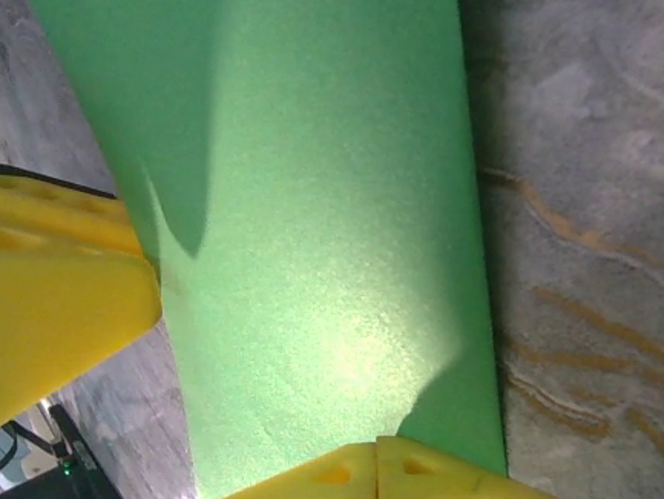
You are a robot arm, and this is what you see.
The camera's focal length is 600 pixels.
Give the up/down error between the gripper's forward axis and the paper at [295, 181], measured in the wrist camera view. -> 44 mm up
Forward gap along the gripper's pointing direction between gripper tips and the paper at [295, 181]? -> 10 mm
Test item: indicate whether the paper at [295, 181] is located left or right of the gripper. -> left
